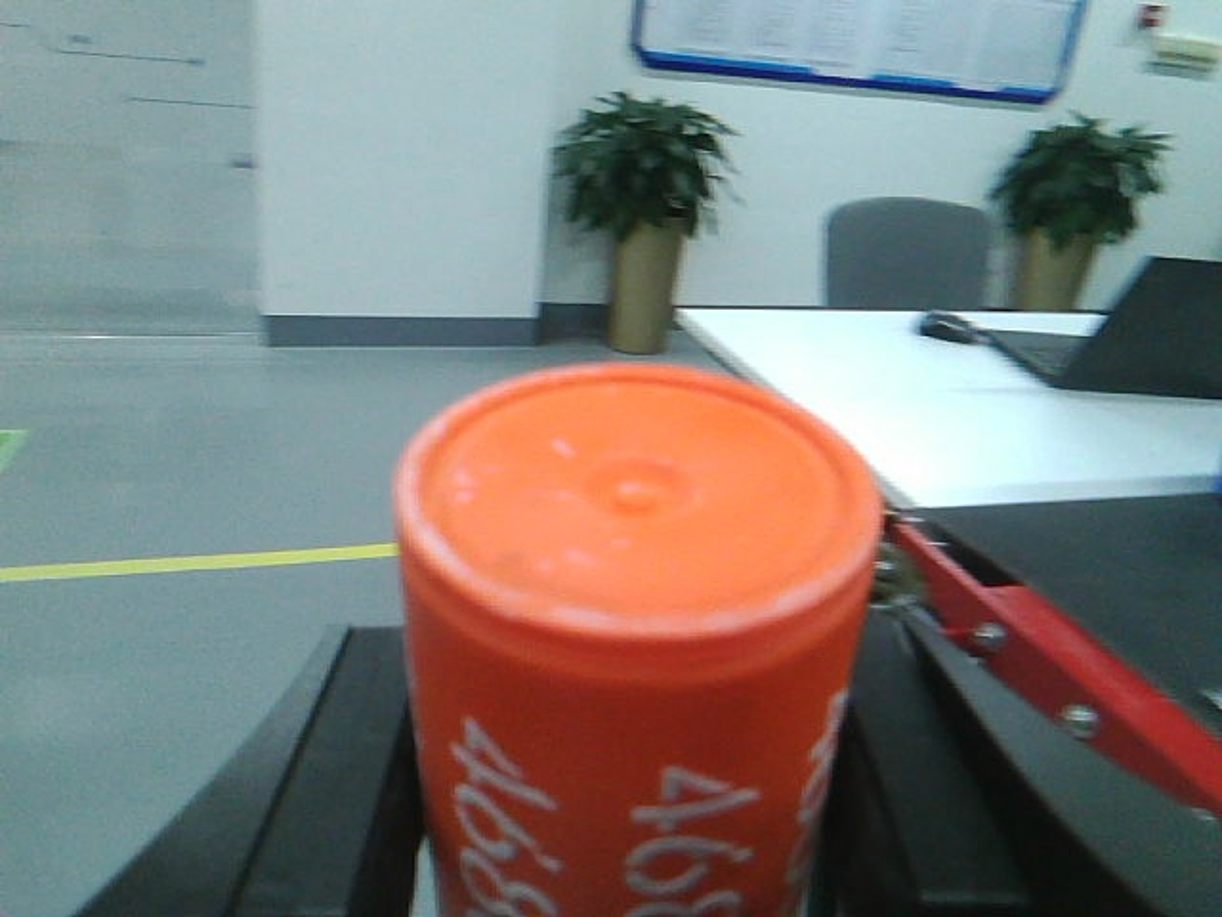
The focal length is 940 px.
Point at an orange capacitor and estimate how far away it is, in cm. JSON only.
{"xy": [642, 631], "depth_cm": 7.2}
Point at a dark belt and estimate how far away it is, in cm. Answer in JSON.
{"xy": [1129, 572], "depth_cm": 78.9}
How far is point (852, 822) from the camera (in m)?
0.09
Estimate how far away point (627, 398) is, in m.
0.10
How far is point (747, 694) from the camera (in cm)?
7.5
